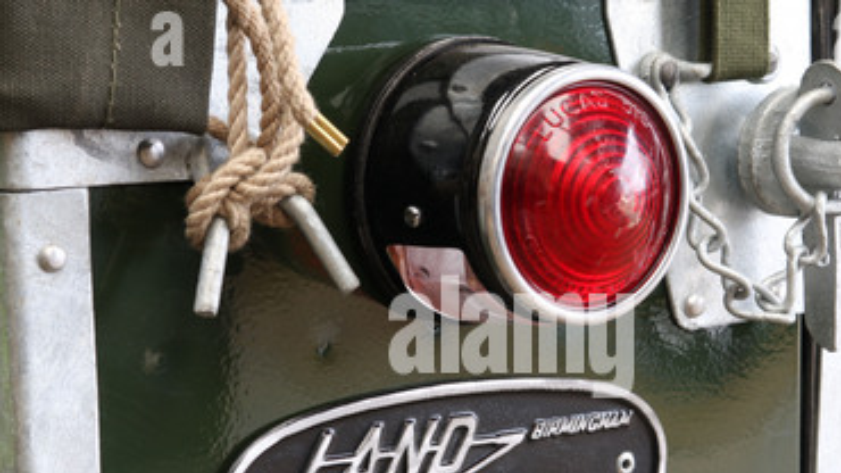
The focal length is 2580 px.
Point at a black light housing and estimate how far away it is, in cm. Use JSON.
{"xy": [519, 183], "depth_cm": 64.7}
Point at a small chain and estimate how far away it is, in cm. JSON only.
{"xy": [714, 228], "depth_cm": 73.4}
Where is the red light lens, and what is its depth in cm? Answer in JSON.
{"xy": [589, 194], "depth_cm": 65.0}
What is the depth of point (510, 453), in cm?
72.7
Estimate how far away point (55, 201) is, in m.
0.643
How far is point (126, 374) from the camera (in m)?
0.664
